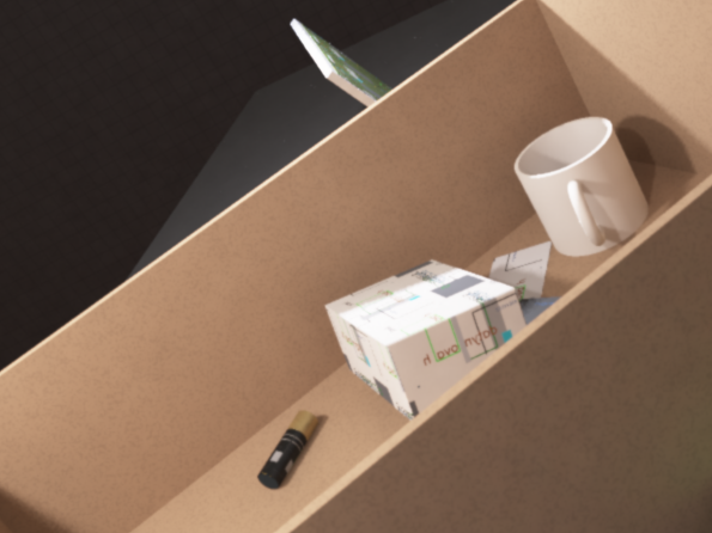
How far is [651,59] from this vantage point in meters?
0.75

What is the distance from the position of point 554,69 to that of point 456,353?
0.33 metres

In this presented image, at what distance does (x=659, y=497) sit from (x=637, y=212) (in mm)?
341

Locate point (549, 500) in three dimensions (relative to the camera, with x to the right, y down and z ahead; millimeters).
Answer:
(88, 107, 451)

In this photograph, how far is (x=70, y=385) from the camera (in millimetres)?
756

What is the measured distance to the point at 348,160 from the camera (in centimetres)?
80.2

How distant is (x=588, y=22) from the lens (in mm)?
789

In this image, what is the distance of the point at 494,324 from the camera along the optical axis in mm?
640

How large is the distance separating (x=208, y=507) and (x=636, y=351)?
426 mm

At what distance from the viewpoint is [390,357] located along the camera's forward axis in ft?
2.05

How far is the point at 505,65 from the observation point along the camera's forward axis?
838 millimetres

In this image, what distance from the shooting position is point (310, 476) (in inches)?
28.88

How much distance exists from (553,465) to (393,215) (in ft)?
1.34

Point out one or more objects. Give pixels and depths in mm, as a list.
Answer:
- mug (582, 187): 749 mm
- box (424, 331): 628 mm
- battery (287, 449): 750 mm
- card (523, 270): 812 mm

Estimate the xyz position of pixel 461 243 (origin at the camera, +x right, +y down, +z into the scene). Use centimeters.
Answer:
(9.1, -2.0, 86.0)
